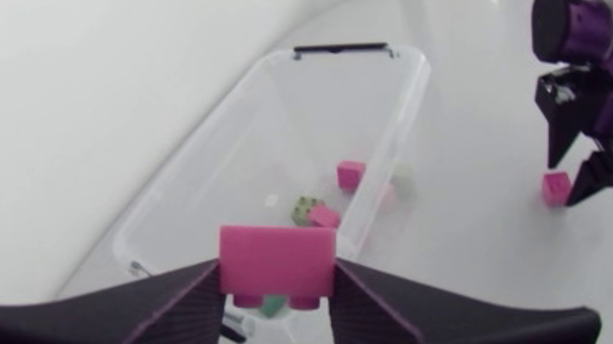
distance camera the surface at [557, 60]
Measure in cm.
Roughly 23.5 cm
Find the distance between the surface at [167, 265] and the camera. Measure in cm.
Roughly 30.9 cm
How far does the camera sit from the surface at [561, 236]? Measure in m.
Roughly 0.330 m
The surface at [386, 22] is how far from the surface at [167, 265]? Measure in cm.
Roughly 67.9 cm
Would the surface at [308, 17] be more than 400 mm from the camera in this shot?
Yes
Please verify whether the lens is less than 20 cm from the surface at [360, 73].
No
